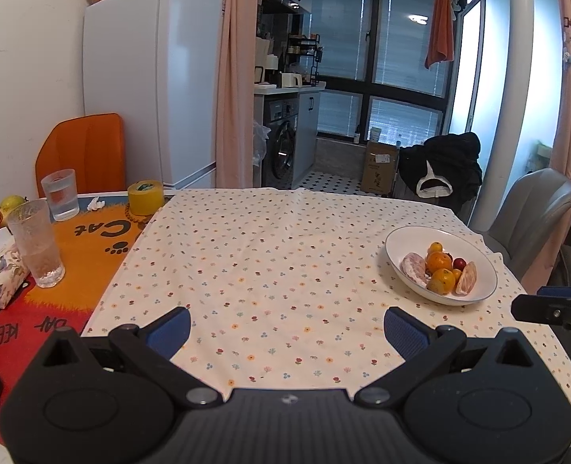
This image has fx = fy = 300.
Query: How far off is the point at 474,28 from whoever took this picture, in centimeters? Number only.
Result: 148.2
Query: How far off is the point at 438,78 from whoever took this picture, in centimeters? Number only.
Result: 227.4
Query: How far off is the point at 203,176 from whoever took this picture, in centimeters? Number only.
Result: 127.9
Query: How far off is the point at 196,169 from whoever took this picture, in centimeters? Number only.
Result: 121.2
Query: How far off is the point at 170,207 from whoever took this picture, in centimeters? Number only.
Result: 55.4
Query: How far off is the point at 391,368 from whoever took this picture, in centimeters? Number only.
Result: 29.6
